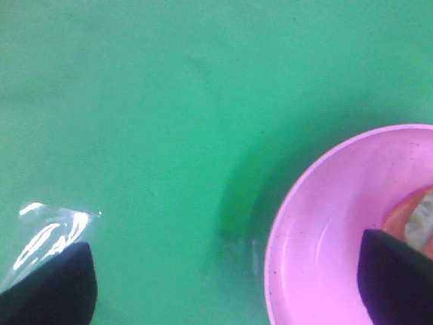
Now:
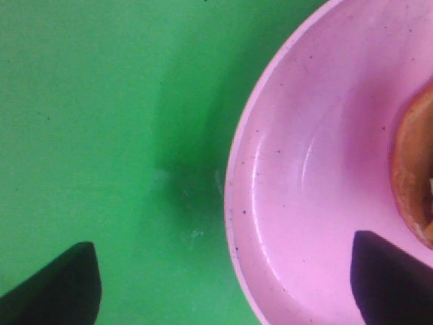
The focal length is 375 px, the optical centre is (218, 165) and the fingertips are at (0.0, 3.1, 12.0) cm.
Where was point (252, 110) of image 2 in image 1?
[288, 203]
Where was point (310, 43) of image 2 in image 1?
[327, 165]
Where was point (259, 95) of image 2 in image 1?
[294, 194]
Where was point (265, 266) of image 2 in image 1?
[285, 315]
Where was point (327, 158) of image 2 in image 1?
[335, 240]
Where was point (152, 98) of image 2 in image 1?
[221, 187]
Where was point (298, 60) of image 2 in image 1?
[319, 175]
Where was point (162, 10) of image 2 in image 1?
[235, 136]
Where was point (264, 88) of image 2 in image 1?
[297, 190]
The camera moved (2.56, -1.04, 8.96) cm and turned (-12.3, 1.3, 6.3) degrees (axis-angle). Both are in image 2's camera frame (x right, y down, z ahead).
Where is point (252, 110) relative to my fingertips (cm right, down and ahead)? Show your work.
Same point in image 1: (288, 203)
Lens distortion: small
With the camera's turn undone = (288, 203) rotated by (12.3, -1.3, -6.3) degrees = (279, 115)
Parallax in x = 279 - 252 = 27 px
Pixels from centre = 279 - 218 = 61 px
Depth = (focal length * move right - pixels from centre * move ahead) / parallax = (375 * 2.56 - 61 * 8.96) / 27 = (960 - 546.56) / 27 = 413.44 / 27 = 15.3 cm
Right of the camera = (x - centre x) * depth / focal length = (252 - 218) * 15.3 / 375 = 1.4 cm
Down from the camera = (y - centre y) * depth / focal length = (110 - 165) * 15.3 / 375 = -2.2 cm
From the fingertips = (right, down, depth) - fingertips = (1.4, -2.2, 15.3) - (0.0, 3.1, 12.0) = (1.4, -5.3, 3.3) cm
Between the fingers? no
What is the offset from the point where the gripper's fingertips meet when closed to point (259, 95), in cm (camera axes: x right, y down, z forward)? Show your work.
Same point in image 1: (294, 194)
Lens distortion: small
With the camera's turn undone = (294, 194) rotated by (12.3, -1.3, -6.3) degrees = (284, 105)
Parallax in x = 284 - 259 = 25 px
Pixels from centre = 284 - 218 = 66 px
Depth = (focal length * move right - pixels from centre * move ahead) / parallax = (375 * 2.56 - 66 * 8.96) / 25 = (960 - 591.36) / 25 = 368.64 / 25 = 14.7 cm
Right of the camera = (x - centre x) * depth / focal length = (259 - 218) * 14.7 / 375 = 1.6 cm
Down from the camera = (y - centre y) * depth / focal length = (95 - 165) * 14.7 / 375 = -2.7 cm
From the fingertips = (right, down, depth) - fingertips = (1.6, -2.7, 14.7) - (0.0, 3.1, 12.0) = (1.6, -5.8, 2.7) cm
Between the fingers? no
